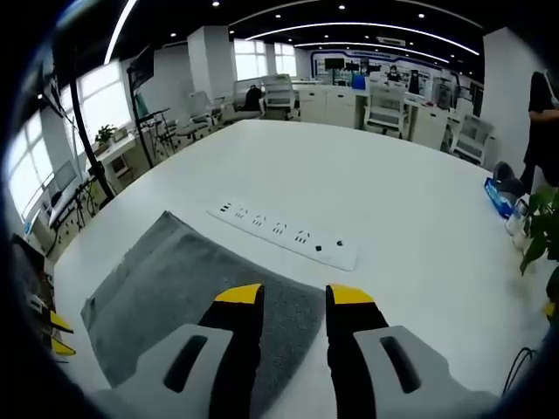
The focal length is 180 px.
**Question:** Estimate the distance from the camera to the point at (253, 254). (in cm)
**Answer:** I'd say 26.7 centimeters.

**Question:** Where along the depth axis is the point at (197, 268), counting from the camera? (in cm)
**Answer:** Looks like 24.8 centimeters.

**Question:** What's the straight distance from the point at (392, 324) over to the point at (244, 121)? (in cm)
**Answer:** I get 101.1 centimeters.

**Question:** what's the real distance the point at (197, 268) to the point at (307, 98)
(in cm)
**Answer:** Close to 262.3 centimeters.

**Question:** Guess how far the point at (244, 121) is from the lens. (in cm)
**Answer:** Around 90.1 centimeters.

**Question:** How far from the camera would you say the point at (392, 324) is? (in cm)
**Answer:** About 16.2 centimeters.

**Question:** Let me know the depth of the point at (374, 246). (in cm)
**Answer:** It's 25.8 centimeters away.

